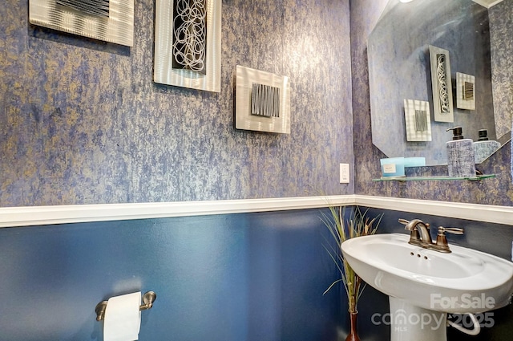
From this photo, how wide is the soap dispenser at (460, 155)?
=> I'd estimate 9 cm.
The decorative grass plant at (341, 236) vs the glass shelf at (433, 177), which is nearer the lens?
=> The closer one is the glass shelf.
The soap dispenser at (460, 155) — how long is it?
=> Around 17 cm, longest side.
Actual length of the toilet paper holder at (144, 306), please.
=> I make the toilet paper holder at (144, 306) about 21 cm.
